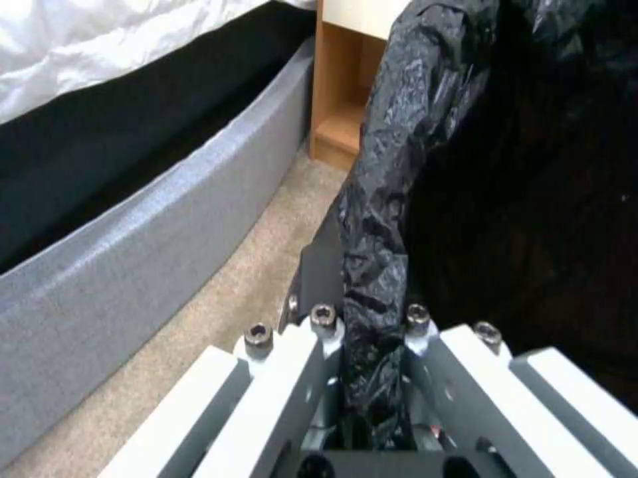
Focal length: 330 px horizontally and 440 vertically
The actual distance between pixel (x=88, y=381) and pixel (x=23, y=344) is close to 109 mm.
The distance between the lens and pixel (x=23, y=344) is 375 mm.
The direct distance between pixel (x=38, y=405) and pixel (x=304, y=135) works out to 684 mm.
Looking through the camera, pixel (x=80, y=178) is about 412 mm away.
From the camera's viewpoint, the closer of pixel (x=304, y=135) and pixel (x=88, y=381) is pixel (x=88, y=381).
